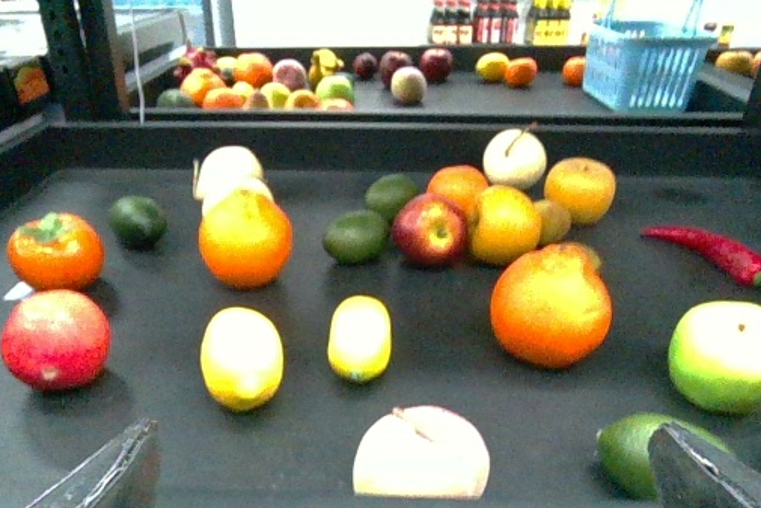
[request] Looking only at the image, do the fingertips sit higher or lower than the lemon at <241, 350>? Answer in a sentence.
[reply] The fingertips are lower in the image.
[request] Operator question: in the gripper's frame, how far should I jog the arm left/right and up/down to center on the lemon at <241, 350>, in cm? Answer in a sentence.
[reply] To line the gripper up with the lemon at <241, 350> in its own frame, it should move 9 cm left and 19 cm down.
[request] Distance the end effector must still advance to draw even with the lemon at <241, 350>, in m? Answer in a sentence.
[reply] The forward offset of the lemon at <241, 350> from the gripper's fingertips along the gripper's pointing direction is 0.31 m.
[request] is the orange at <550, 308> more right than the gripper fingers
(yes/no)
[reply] yes
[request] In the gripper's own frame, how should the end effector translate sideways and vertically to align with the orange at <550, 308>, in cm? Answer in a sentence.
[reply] The sideways and vertical offset from the gripper's axis to the orange at <550, 308> is 15 cm right and 18 cm down.
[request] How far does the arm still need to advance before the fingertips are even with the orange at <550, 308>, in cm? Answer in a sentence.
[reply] Measured along the approach axis, the fingertips are short of the orange at <550, 308> by 35 cm.
